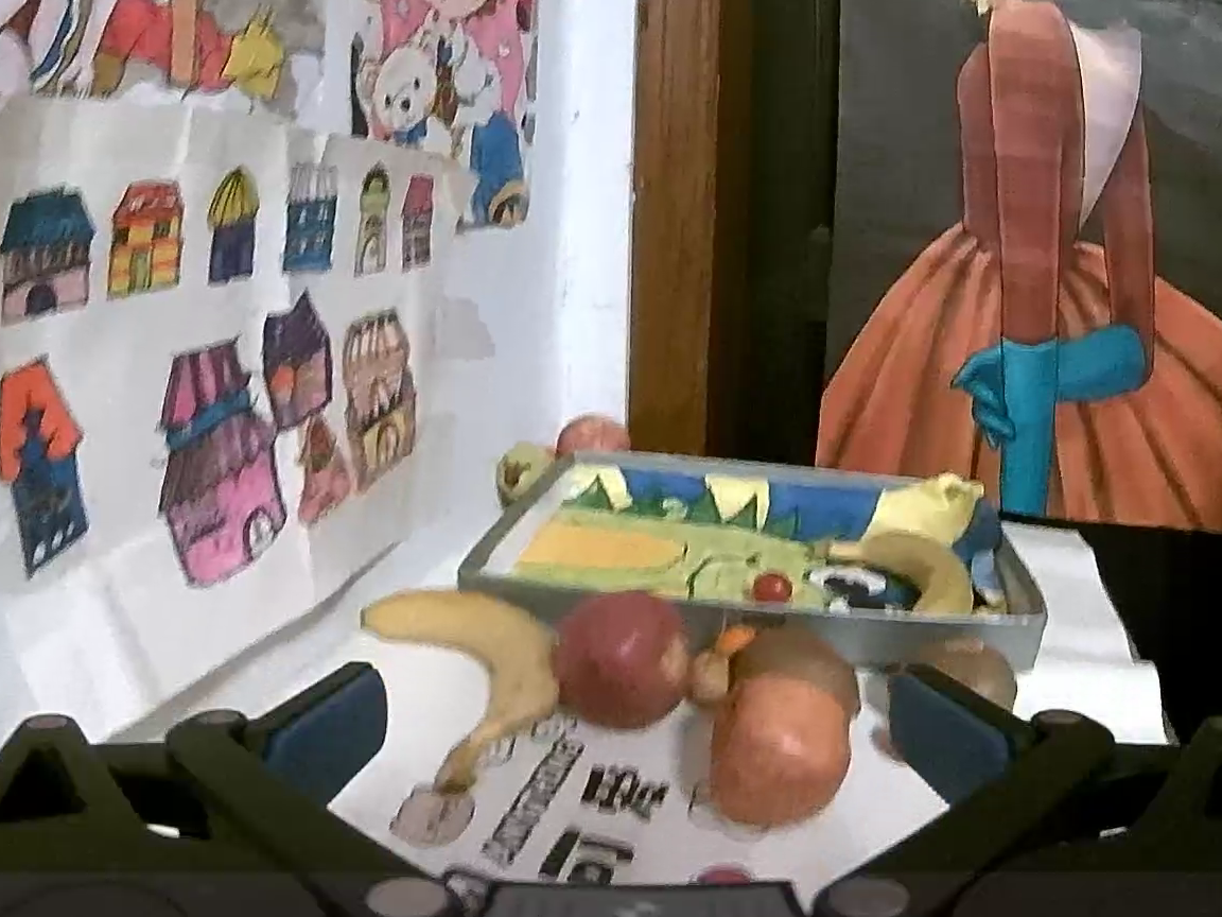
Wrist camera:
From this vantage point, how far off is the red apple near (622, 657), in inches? 14.0 inches
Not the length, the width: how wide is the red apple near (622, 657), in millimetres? 69 millimetres
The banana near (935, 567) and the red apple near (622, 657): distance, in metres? 0.242 metres
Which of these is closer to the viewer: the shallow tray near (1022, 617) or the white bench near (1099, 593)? the shallow tray
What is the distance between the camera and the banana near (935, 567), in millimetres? 488 millimetres
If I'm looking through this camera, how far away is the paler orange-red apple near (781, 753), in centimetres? 29.6 centimetres
